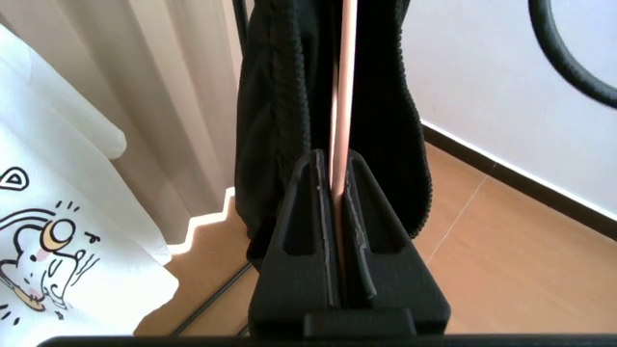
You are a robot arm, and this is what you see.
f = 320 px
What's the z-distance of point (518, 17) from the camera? 965 mm
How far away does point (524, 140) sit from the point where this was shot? 1205 mm
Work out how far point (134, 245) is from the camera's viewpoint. 663 mm
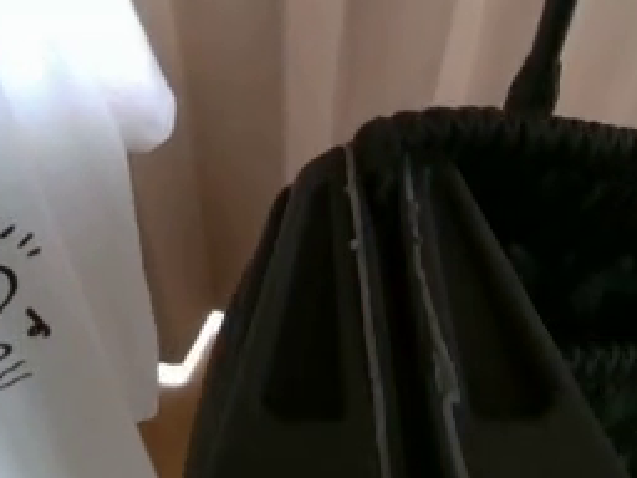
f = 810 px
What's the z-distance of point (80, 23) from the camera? 546 mm
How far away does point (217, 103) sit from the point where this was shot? 994 mm
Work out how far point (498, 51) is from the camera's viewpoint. 1145 mm
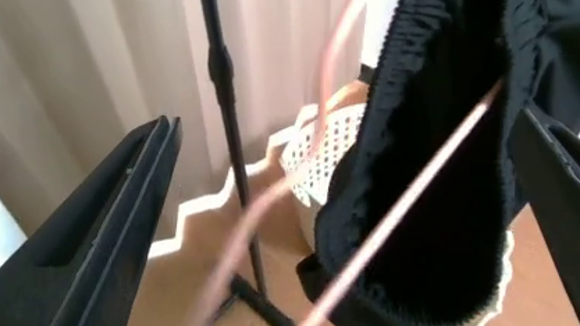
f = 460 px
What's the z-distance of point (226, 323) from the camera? 1200 mm
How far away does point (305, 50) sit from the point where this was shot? 1506 mm
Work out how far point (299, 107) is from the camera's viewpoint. 1671 mm
